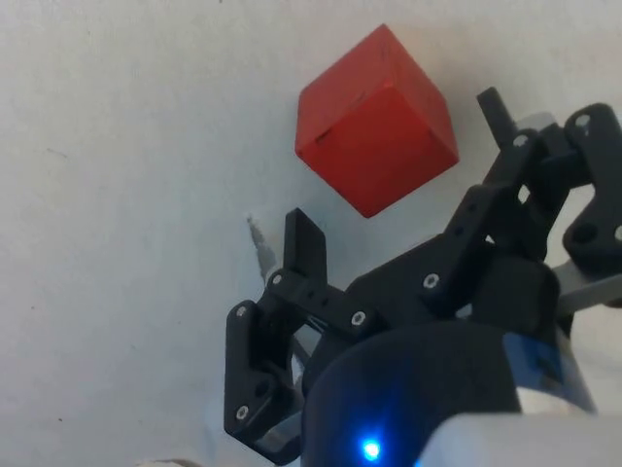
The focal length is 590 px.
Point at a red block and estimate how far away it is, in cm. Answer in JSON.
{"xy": [376, 119], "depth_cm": 22.8}
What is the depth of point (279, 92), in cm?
27.6
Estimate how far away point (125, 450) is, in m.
0.52
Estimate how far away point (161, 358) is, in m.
0.43
